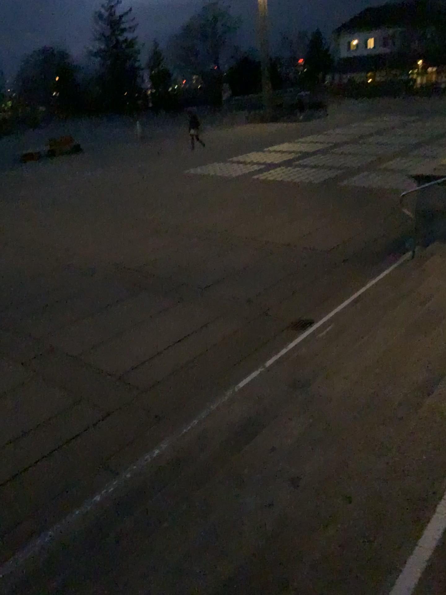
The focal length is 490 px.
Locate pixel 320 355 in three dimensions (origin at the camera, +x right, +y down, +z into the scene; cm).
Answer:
(82, 54, 414)

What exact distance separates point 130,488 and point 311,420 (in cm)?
125

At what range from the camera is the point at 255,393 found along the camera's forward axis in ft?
12.9

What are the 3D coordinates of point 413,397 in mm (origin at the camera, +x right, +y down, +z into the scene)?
(1055, 586, 2725)

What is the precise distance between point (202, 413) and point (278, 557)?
2103 mm

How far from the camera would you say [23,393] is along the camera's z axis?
4.66m

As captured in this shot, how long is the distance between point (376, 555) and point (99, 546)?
1.53m

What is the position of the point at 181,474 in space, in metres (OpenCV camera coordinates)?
(-0.25, 1.14, 3.09)

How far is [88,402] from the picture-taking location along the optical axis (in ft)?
14.7

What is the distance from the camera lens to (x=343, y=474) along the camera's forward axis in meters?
2.31

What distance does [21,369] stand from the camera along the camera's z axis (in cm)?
497

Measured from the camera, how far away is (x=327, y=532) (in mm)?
1944

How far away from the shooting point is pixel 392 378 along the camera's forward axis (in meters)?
3.09

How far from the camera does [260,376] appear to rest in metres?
4.26

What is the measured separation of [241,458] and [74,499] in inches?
49.5

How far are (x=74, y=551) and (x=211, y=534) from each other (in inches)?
35.2

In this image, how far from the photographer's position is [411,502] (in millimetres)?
1944
